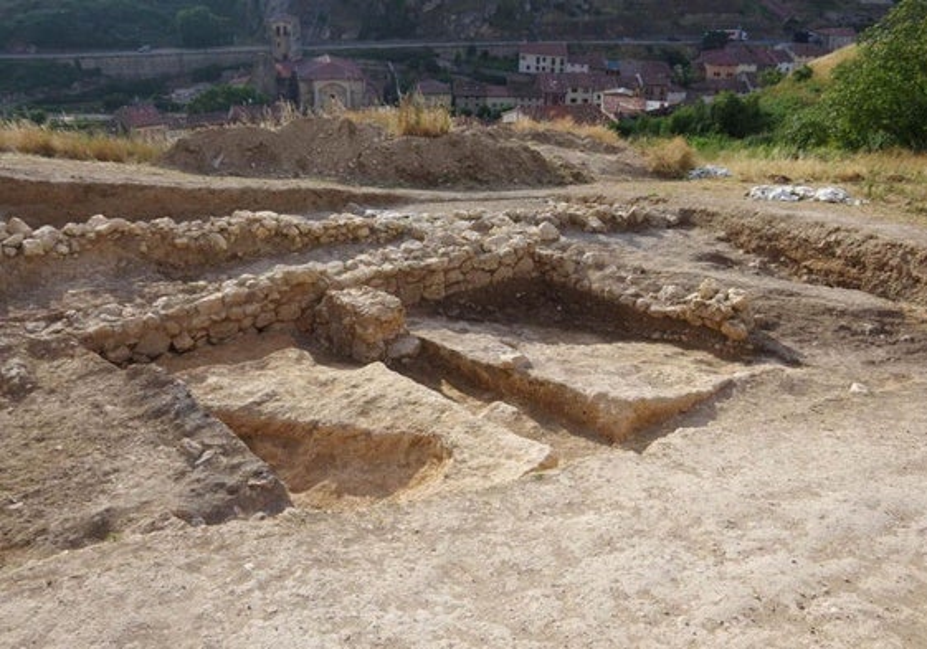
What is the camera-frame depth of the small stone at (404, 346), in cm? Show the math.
Edge pixels: (387, 351), (421, 344)
True size parallel to the image plane: about 30.8 cm
Size in pixels = sqrt((421 - 387)^2 + (351 - 344)^2) = 35 px
Focal length: about 820 px
Distance = focal length * true size / size in pixels = 820 * 30.8 / 35 = 721.6 cm
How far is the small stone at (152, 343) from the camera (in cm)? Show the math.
Edge pixels: (135, 347), (169, 347)
True size parallel to the image plane: about 29.9 cm
Size in pixels = 169 - 135 = 34 px
Distance = focal length * true size / size in pixels = 820 * 29.9 / 34 = 721.1 cm
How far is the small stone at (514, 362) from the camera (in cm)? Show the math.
Edge pixels: (500, 362), (530, 362)
True size parallel to the image plane: about 25.0 cm
Size in pixels = 530 - 500 = 30 px
Distance = focal length * true size / size in pixels = 820 * 25.0 / 30 = 683.3 cm
